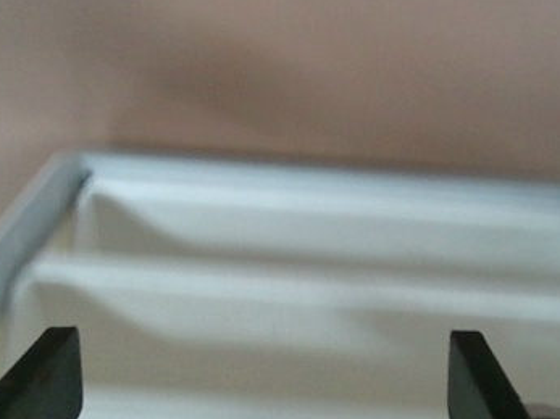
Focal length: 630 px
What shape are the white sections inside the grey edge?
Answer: Long and narrow
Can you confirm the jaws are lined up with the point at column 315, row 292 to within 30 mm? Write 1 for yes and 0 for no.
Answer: 1
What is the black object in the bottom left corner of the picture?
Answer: A gripper finger
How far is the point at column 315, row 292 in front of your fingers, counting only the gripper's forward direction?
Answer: 84 mm along the approach axis.
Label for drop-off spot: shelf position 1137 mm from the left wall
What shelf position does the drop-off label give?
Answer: The label gives a shelf position of 1137 mm.
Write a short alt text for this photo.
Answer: A blurry close-up of a white sectioned object with a grey rim against a plain brown surface, with two black gripper tips at the bottom.
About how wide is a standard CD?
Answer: A standard CD is about 12 centimetres across.
